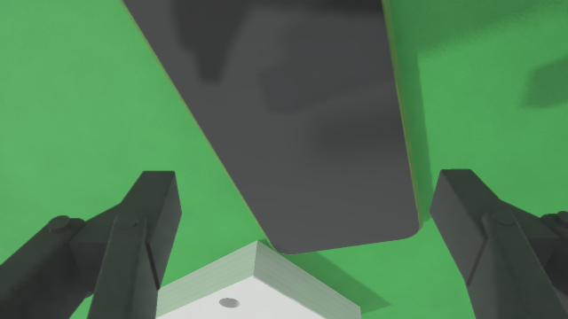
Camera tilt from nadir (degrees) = 44
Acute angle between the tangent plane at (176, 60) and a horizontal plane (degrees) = 0
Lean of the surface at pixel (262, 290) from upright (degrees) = 90
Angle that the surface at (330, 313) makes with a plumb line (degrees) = 0
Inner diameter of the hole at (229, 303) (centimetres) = 1.1
